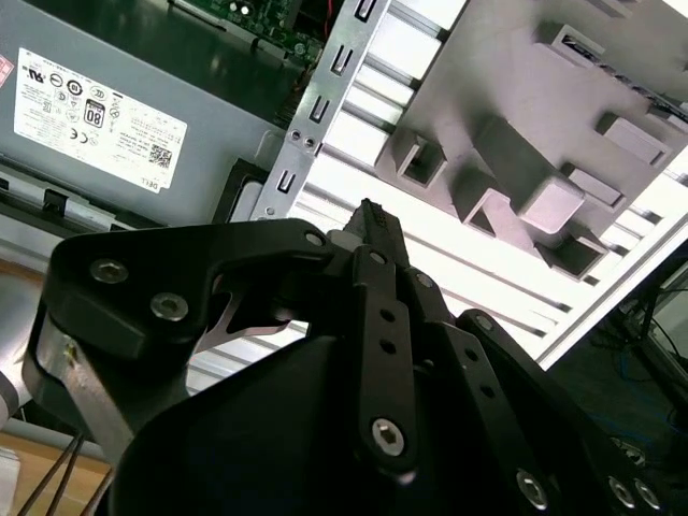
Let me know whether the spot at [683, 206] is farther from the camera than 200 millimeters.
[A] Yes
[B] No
A
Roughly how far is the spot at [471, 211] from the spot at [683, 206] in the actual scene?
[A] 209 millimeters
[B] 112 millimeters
A
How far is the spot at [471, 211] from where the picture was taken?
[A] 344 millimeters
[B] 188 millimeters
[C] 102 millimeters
A
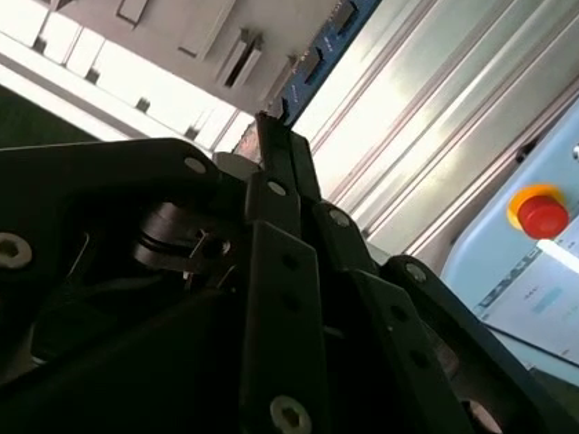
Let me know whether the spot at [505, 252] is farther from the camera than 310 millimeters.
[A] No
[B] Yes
B
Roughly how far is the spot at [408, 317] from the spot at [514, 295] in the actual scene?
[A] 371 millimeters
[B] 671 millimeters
A
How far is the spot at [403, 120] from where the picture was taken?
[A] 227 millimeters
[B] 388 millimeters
B
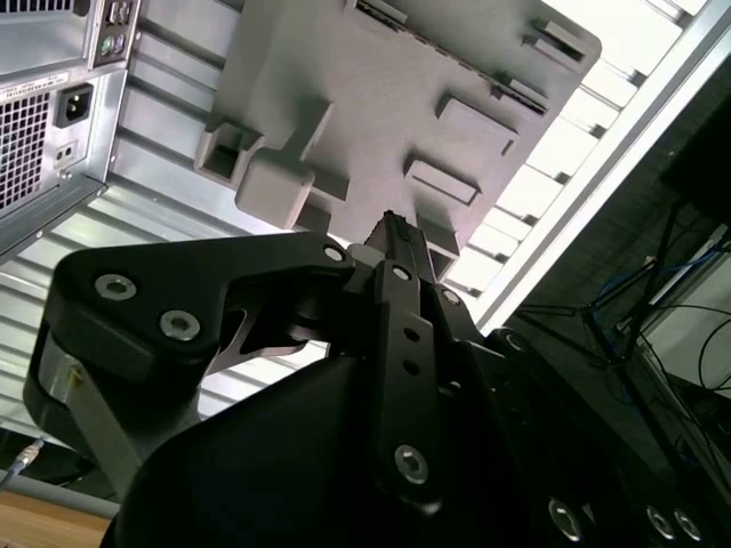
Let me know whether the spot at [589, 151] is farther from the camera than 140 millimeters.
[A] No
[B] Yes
B
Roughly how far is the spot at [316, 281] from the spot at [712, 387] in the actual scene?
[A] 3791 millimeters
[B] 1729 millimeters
B
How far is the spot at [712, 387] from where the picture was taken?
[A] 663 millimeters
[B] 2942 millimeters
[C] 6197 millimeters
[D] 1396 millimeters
D
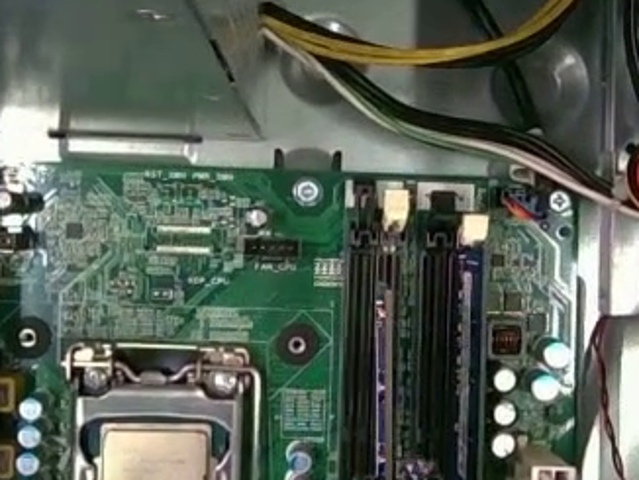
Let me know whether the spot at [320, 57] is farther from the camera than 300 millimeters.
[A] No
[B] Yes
A
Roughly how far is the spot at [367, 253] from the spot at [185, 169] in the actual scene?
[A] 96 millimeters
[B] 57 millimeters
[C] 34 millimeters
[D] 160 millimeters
B
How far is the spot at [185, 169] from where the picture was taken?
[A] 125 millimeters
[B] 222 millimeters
B
